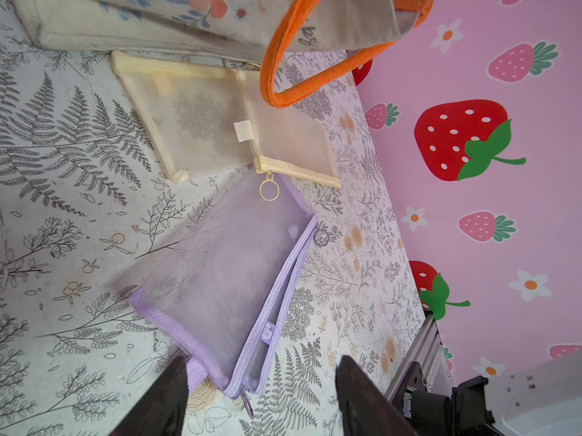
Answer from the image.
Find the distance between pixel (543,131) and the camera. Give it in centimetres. 53.4
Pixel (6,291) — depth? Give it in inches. 4.9
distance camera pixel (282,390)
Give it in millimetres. 254
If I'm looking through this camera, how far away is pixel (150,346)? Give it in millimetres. 172
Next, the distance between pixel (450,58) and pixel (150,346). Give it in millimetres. 770
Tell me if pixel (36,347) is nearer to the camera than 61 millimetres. no
